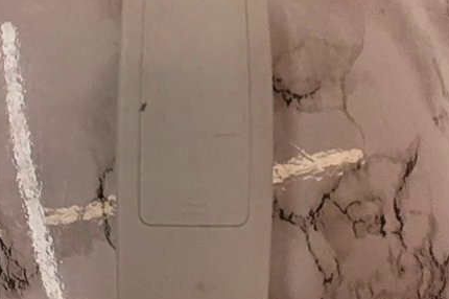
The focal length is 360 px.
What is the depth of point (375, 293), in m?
0.097
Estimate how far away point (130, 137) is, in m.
0.078
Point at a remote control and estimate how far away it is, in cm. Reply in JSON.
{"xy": [193, 180], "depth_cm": 7.7}
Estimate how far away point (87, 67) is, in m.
0.102
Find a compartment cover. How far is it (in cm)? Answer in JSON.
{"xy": [195, 85], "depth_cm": 7.8}
